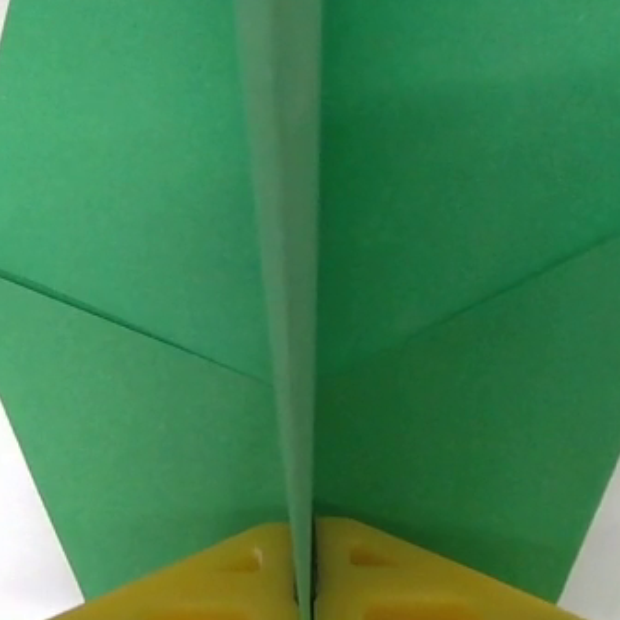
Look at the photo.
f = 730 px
Q1. Lining up with the paper plane near (440, 213) — what's the left/right and up/down move for the gripper? A rough figure will do.
A1. I'd say 2cm to the right and 4cm up.

Q2. So how far away from us is the paper plane near (440, 213) in this picture? A rough figure will do.
A2. The depth is 9cm.

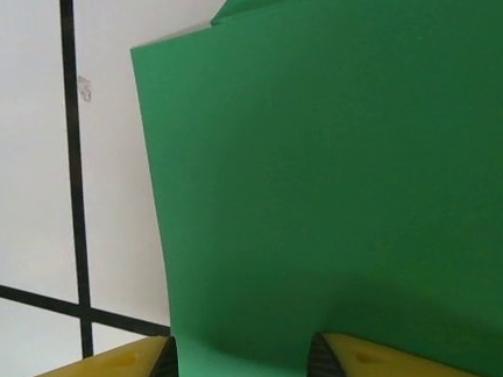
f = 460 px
Q3. Lining up with the green paper near (388, 161) — what's the left/right and up/down move for the gripper? A rough figure will do.
A3. I'd say 2cm to the right and 4cm up.

Q4. So how far away from us is the green paper near (388, 161) in this picture? A rough figure will do.
A4. The depth is 8cm.

